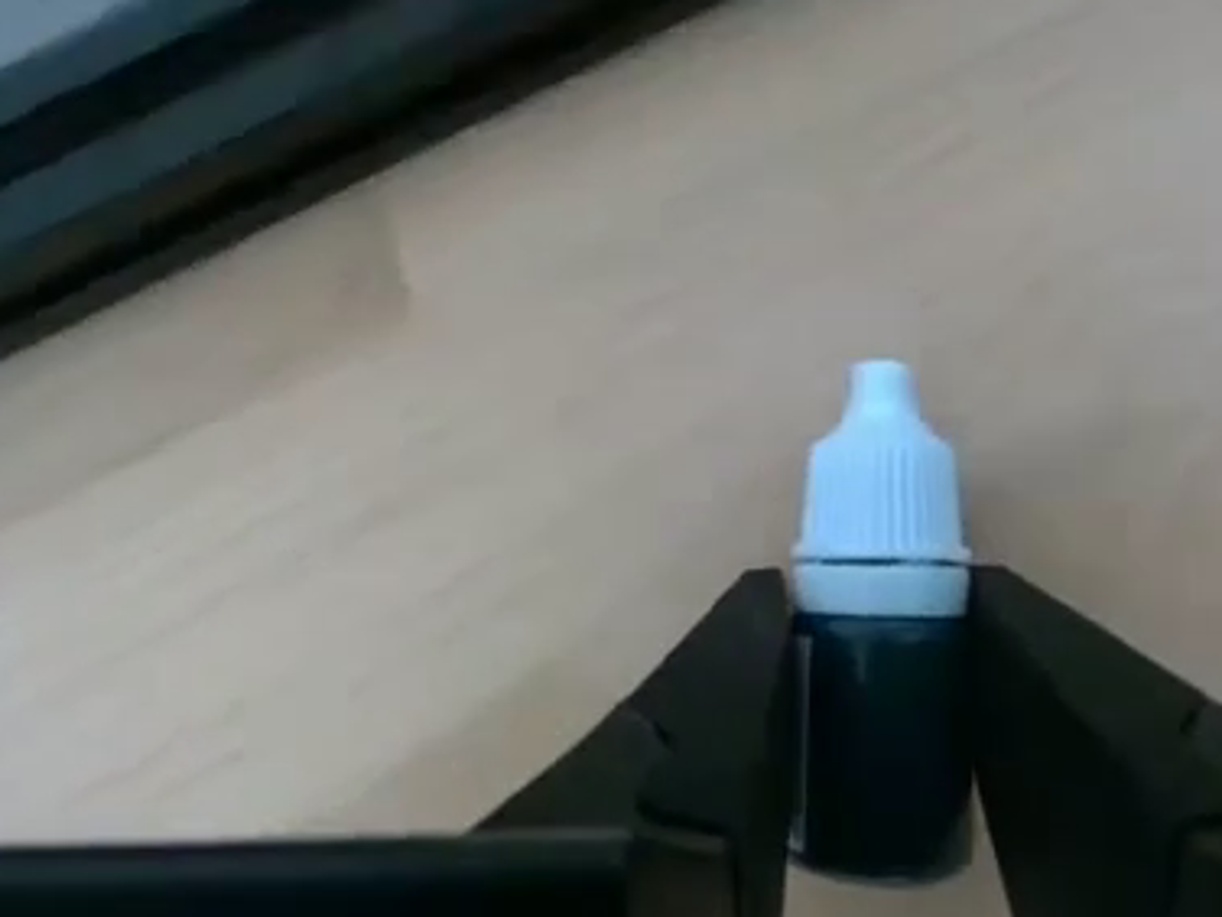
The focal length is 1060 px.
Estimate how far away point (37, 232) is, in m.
0.112
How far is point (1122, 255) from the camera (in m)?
0.113
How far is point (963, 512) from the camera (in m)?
0.112
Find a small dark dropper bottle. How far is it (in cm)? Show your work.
Position in the image: (882, 557)
Endpoints: (880, 876), (885, 362)
Size in the image = √((885 - 880)² + (876 - 362)²) = 514 px
Physical size ≈ 5.0 cm
Depth = focal length × physical size / size in the image = 1060 × 5.0 / 514 = 10.3 cm
